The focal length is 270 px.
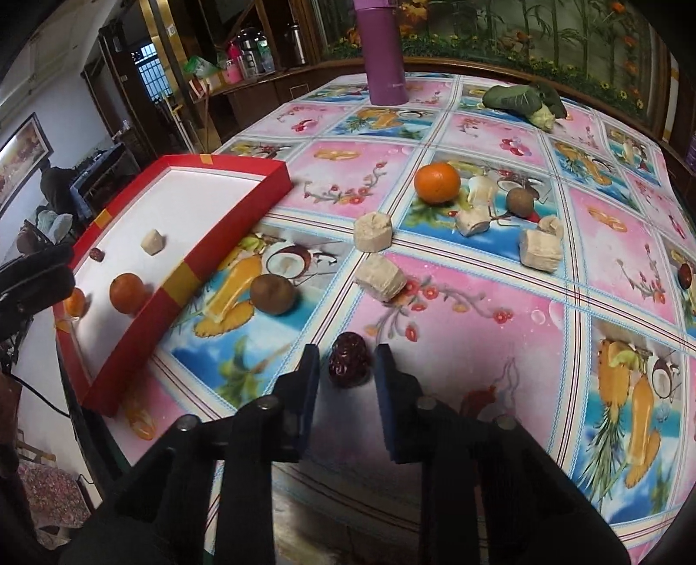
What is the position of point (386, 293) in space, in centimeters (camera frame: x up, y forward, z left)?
(-0.3, 13.4, -2.1)

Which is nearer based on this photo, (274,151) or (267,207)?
(267,207)

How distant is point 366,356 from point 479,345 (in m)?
0.059

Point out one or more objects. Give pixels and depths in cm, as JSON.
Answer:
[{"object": "tray", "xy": [183, 278], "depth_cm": 16.4}, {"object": "dark red date", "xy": [349, 359], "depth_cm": 11.8}]

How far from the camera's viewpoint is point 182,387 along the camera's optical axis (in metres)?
0.136

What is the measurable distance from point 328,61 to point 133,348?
60.83 inches

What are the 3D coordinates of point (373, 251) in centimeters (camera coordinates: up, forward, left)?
(2.3, 17.2, -1.8)

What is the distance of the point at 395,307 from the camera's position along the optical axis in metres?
0.146

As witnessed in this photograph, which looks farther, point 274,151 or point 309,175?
point 274,151

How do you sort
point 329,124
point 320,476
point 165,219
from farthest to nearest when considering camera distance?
point 329,124
point 165,219
point 320,476

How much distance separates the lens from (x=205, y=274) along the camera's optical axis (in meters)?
0.184

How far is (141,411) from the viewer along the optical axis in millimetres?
128

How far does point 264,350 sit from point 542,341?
0.157 meters

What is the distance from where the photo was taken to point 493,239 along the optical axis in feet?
0.533

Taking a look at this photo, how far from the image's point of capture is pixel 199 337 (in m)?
0.156

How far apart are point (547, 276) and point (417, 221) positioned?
0.100m

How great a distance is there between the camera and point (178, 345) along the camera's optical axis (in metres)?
0.156

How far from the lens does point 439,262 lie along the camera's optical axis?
15.9 centimetres
